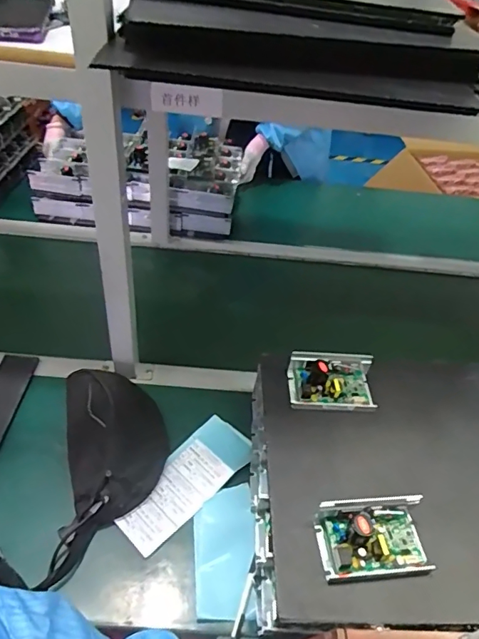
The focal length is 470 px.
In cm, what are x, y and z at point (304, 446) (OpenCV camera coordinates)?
(9.3, 18.4, 68.0)

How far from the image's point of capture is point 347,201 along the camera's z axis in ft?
5.198

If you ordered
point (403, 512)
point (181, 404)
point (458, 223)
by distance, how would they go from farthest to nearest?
point (458, 223), point (181, 404), point (403, 512)

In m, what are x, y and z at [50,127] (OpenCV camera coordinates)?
(-0.542, -0.553, 1.350)

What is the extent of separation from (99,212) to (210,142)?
0.845 m

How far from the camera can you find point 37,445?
82.1cm

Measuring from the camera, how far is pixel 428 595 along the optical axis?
54.7cm

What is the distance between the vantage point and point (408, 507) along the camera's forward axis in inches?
23.51

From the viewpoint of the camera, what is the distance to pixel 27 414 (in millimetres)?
832

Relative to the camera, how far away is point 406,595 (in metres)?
0.547

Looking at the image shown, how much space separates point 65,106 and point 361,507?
1242mm

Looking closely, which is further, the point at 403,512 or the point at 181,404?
the point at 181,404

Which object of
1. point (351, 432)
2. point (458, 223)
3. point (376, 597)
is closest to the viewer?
point (376, 597)

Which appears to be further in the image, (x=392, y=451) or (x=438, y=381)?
(x=438, y=381)

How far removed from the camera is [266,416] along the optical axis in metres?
0.728

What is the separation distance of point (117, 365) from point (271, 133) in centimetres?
88.4

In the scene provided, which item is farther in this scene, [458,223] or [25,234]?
[458,223]

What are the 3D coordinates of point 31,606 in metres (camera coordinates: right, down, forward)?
(-0.149, 0.206, 0.336)

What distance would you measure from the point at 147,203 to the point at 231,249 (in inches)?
9.98

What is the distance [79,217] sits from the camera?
1254mm

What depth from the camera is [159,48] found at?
50.0 centimetres

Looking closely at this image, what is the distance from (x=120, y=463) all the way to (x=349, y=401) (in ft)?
1.214

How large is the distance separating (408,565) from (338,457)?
6.08 inches
